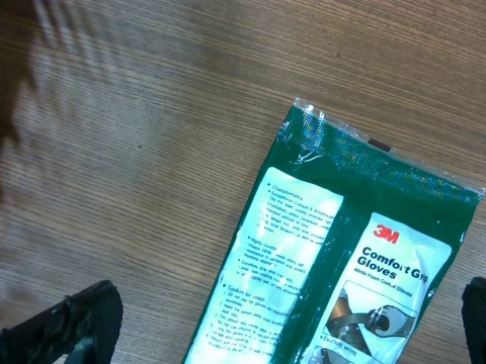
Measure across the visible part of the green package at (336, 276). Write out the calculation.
True size ≈ 13.6 cm
Endpoints: (237, 228), (421, 318)
Size in the image = √((421 - 237)² + (318 - 228)²) = 205 px
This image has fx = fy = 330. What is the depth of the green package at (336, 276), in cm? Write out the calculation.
Distance = focal length × true size / size in the image = 330 × 13.6 / 205 = 21.9 cm
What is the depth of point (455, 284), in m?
0.227
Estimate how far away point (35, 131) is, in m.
0.207
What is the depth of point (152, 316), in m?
0.214
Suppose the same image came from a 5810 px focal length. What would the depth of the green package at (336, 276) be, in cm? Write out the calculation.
Distance = focal length × true size / size in the image = 5810 × 13.6 / 205 = 385.4 cm
